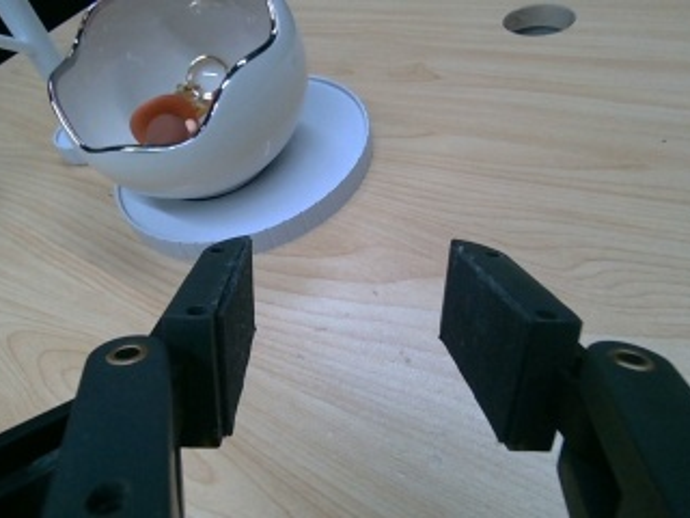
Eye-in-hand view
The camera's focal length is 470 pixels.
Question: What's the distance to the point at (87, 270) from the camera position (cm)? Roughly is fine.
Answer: 27

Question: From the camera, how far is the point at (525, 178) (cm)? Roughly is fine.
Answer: 26

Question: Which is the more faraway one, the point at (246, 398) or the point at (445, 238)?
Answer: point at (445, 238)

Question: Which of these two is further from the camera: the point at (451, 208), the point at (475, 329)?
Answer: point at (451, 208)

